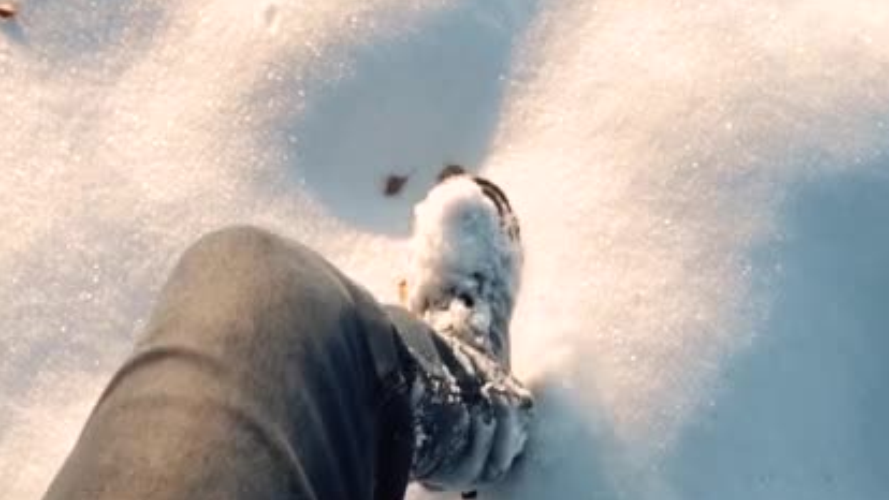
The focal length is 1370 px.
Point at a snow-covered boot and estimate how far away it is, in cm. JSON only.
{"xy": [464, 333], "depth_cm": 129.5}
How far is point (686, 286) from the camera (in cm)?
129.9
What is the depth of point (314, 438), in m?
0.940
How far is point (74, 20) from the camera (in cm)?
142.9
